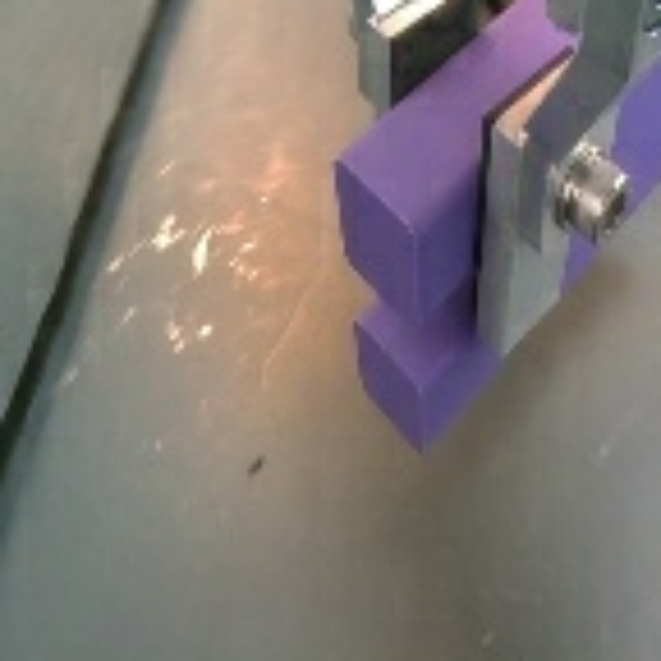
> What's the z-distance of the spot at (x=507, y=548) from the camera?
186 mm
> Pick the nearer of the spot at (x=126, y=130) and the spot at (x=29, y=387).
the spot at (x=29, y=387)
> Please determine how far apart the spot at (x=29, y=387) and the spot at (x=66, y=364) are.
12 mm
> Depth of the spot at (x=507, y=608) from the viewer?
179 mm
> Tell me whether the spot at (x=498, y=571) is closer to the camera than the spot at (x=103, y=456). (yes/no)
yes
> The spot at (x=507, y=608) is how far from the spot at (x=498, y=571)?
8 mm
> What is the distance between the camera and the spot at (x=66, y=364)?
237 mm
> What is the Euclidean distance between the spot at (x=126, y=130) and the spot at (x=103, y=456)?
105 mm
